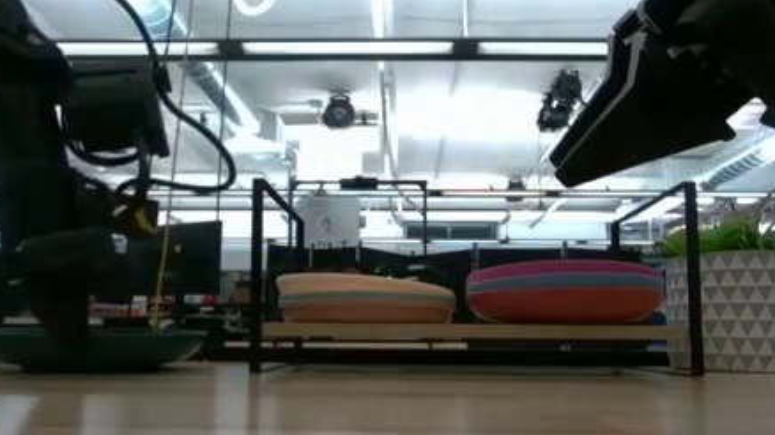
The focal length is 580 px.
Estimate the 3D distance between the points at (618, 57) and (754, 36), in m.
0.124
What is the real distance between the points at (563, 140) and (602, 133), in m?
0.057
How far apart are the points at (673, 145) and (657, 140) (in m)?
0.007
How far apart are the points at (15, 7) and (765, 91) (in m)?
0.472
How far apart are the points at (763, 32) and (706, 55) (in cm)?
1.8
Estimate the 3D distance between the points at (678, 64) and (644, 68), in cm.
1.6
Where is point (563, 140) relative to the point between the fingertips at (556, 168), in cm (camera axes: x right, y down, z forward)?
0.8, -1.9, 1.3
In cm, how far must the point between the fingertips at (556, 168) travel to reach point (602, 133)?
4.5
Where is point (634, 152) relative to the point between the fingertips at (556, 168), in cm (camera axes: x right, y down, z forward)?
2.5, 0.1, -4.4
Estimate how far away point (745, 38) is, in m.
0.198
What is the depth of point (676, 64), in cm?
23.9
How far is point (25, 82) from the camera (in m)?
0.457
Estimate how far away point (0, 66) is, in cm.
42.4
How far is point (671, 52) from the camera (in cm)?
24.3
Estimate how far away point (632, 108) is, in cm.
26.8
